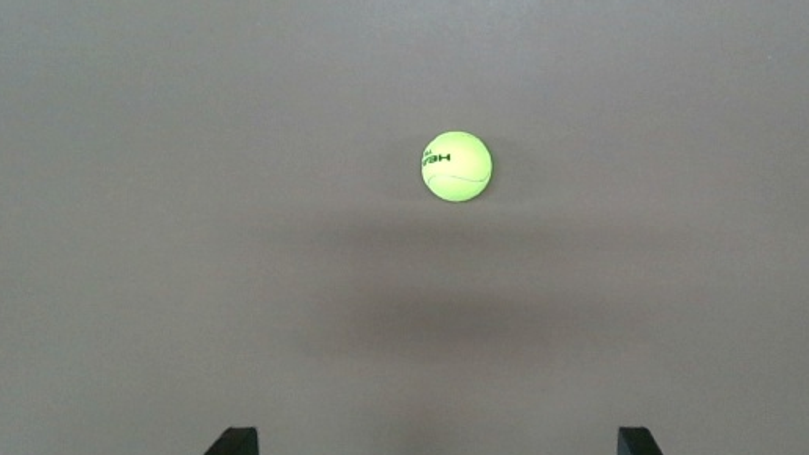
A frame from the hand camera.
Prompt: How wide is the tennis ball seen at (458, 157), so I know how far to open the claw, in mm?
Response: ~63 mm

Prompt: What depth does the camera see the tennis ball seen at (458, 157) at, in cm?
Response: ~54.7 cm

